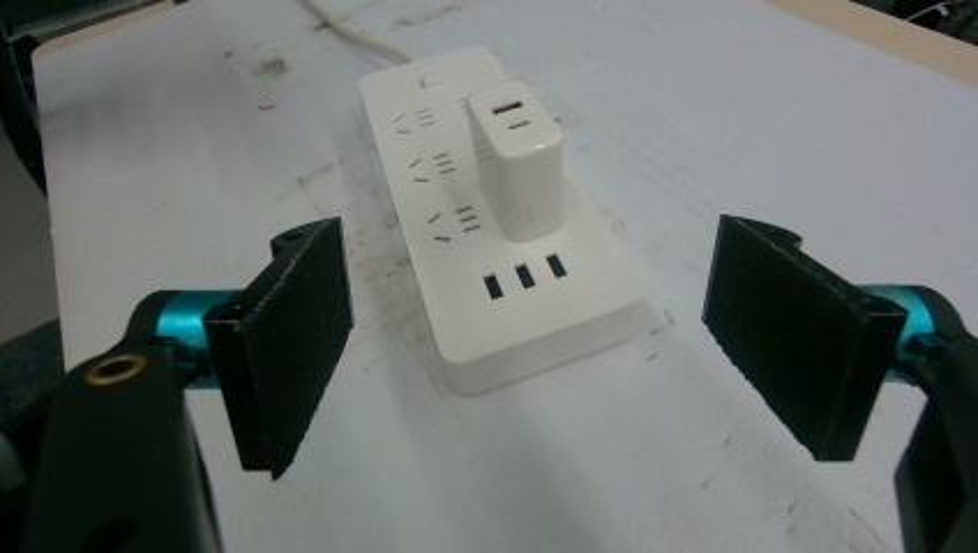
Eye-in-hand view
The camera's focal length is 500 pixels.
Prompt: Judging by the image, how wide do you think the power strip at 508,266 is in cm?
Response: 8.1 cm

Prompt: When you look at this photo, can you tell me which of the two, the power strip at 508,266 or the charger block at 520,157, is positioned farther away from the camera that took it?
Response: The power strip

Prompt: The power strip at 508,266 and the charger block at 520,157: distance in cm?
Response: 4.8 cm

